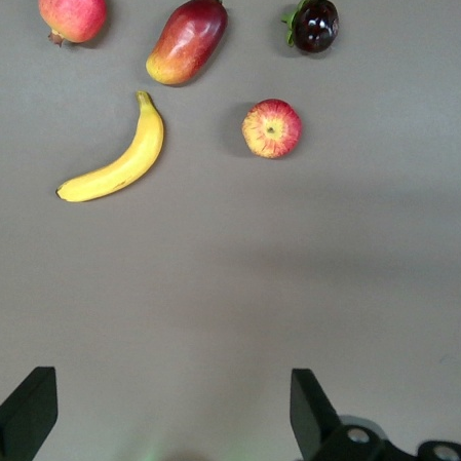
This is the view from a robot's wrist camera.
From the camera's view, which of the two is not the rightmost: the banana or the apple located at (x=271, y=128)?
[a] the banana
[b] the apple
Answer:
[a] the banana
If the banana were pushed directly away from the apple, would it move to the right or left in the image?
[a] right
[b] left
Answer:
[b] left
